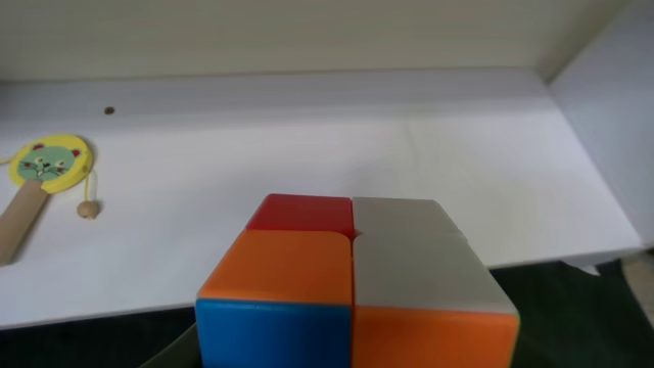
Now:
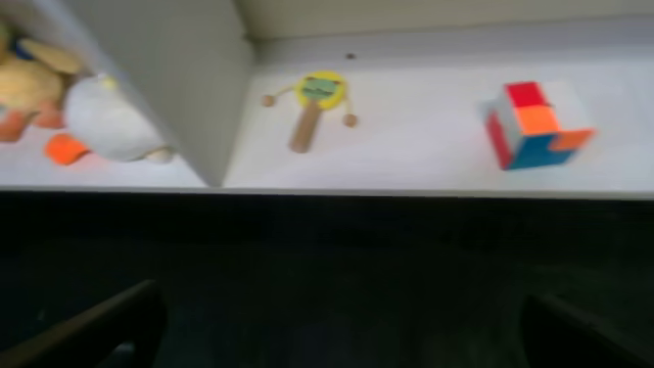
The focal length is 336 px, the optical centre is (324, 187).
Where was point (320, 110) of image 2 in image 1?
[48, 195]
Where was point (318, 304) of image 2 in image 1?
out of view
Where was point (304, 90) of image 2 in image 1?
[24, 166]
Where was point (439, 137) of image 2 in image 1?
[207, 222]
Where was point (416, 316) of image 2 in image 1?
out of view
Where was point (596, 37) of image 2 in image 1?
[383, 91]
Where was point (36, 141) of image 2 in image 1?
out of view
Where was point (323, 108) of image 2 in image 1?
[51, 193]
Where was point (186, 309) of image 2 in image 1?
out of view
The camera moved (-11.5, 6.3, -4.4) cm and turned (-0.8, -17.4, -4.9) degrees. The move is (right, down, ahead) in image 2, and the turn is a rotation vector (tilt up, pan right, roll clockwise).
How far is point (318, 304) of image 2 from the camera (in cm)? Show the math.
Same point in image 1: out of view, so can't triangulate
Depth ≈ 33.3 cm
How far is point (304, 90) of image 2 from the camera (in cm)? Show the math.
Same point in image 1: (24, 166)
Lens distortion: small
Corrected for the turn = (24, 166) rotated by (0.8, 17.4, 4.9) degrees = (174, 148)
Disparity in x = 174 − 304 = -130 px
Pixels from centre = 174 − 324 = -150 px
Depth = (focal length × move right − pixels from centre × move ahead) ÷ disparity = (336 × (-11.5) − (-150) × (-4.4)) ÷ (-130) = (-3864 − 660) ÷ (-130) = -4524 ÷ (-130) = 34.8 cm
